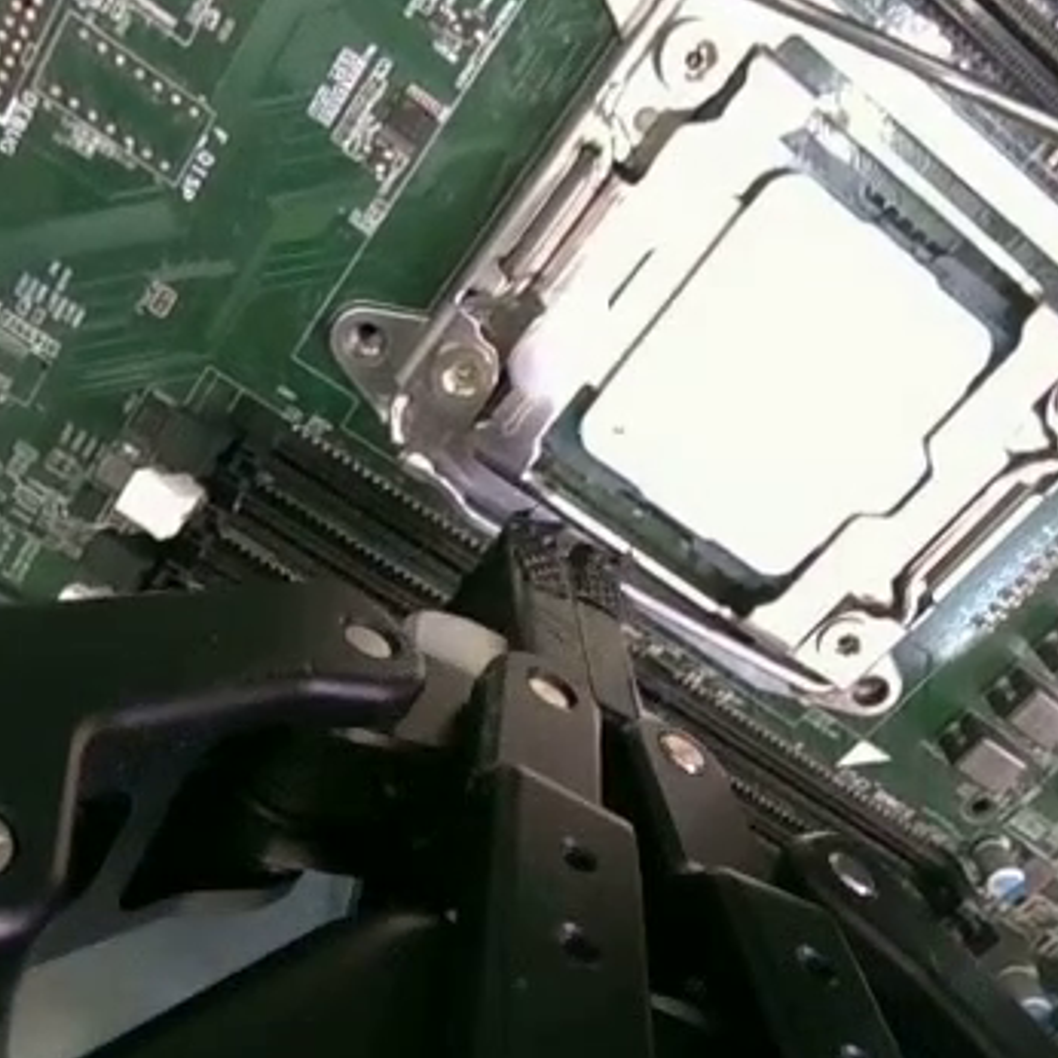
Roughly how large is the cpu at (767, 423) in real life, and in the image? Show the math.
True size ≈ 4.3 cm
Edges: (685, 525), (904, 255)
Size in pixels = √((904 - 685)² + (525 - 255)²) = 348 px
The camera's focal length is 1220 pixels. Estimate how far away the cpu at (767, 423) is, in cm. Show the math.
Depth = focal length · true size / size in pixels = 1220 · 4.3 / 348 = 15.1 cm
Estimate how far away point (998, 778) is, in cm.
18.9
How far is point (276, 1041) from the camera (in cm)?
7.2
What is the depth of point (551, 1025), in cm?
7.3
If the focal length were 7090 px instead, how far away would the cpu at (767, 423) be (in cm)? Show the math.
Depth = focal length · true size / size in pixels = 7090 · 4.3 / 348 = 87.6 cm
